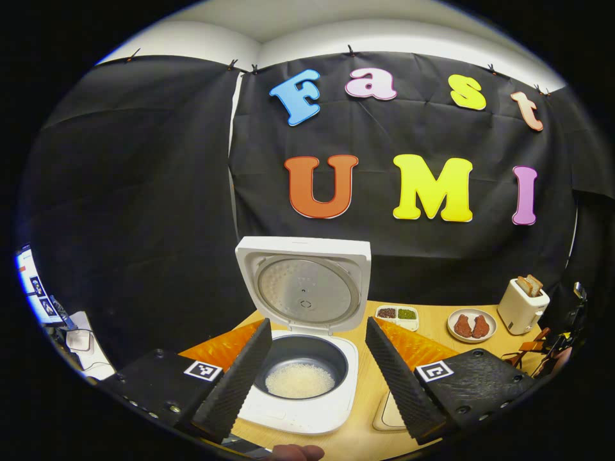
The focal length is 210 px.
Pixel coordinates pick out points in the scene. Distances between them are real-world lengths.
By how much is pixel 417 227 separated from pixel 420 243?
0.243ft

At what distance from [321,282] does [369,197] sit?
1.819 feet

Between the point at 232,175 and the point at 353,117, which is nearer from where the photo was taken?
the point at 353,117

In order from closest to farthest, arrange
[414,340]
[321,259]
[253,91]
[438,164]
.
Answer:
[414,340] → [321,259] → [438,164] → [253,91]

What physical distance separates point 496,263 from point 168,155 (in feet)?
4.727

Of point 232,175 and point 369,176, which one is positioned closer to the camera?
point 369,176

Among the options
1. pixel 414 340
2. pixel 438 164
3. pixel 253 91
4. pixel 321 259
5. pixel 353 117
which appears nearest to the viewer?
pixel 414 340

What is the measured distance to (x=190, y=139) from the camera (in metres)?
0.703

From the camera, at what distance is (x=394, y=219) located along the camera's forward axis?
2.464ft

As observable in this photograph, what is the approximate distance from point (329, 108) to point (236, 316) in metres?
1.235

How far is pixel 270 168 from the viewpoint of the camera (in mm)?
890

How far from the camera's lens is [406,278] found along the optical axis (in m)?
0.749

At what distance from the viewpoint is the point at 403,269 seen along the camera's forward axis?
0.746 meters

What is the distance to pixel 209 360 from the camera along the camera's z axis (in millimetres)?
77

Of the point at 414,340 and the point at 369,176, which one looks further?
the point at 369,176

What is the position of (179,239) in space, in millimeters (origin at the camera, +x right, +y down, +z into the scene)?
(-530, 40, 727)

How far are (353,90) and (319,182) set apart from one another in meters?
0.515

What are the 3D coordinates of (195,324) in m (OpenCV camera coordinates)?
(-0.535, 0.484, 0.752)

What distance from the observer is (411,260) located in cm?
73.0

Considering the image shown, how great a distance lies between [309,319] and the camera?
1.254ft

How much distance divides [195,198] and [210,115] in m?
0.462

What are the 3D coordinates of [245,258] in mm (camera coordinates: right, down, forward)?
(-107, 55, 338)

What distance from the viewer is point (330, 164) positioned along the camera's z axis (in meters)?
0.805
